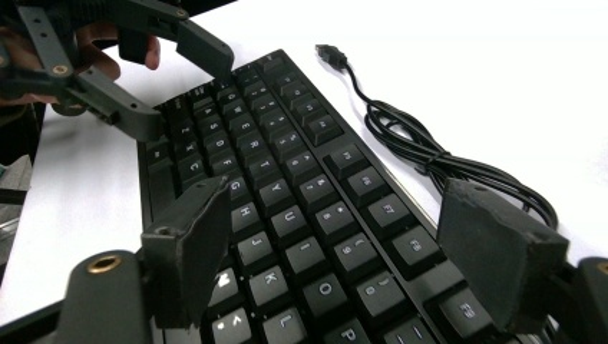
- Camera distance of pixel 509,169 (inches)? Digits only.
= 6.4
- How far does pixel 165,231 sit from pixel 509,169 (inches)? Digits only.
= 6.7
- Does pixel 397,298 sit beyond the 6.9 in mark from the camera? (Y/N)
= N
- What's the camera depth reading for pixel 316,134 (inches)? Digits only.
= 6.9
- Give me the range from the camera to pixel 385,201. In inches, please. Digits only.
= 5.5
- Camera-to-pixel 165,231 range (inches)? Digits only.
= 2.4
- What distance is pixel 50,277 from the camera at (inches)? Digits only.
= 7.0
